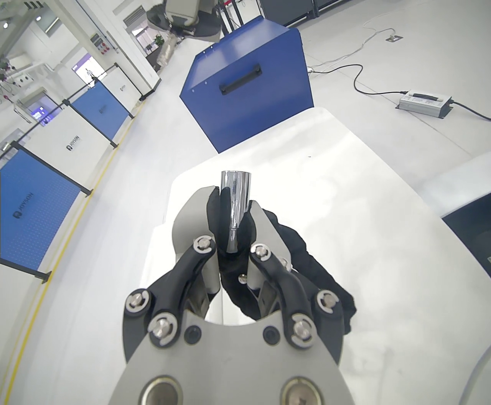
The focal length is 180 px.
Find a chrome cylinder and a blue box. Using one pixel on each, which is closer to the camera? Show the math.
Chrome cylinder: at (238, 181), depth ≈ 11.8 cm
Blue box: at (244, 84), depth ≈ 58.6 cm
Compare the depths: 11.8 < 58.6
Answer: chrome cylinder
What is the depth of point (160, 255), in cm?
47.3
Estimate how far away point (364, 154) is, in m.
0.405
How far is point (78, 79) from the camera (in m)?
4.298
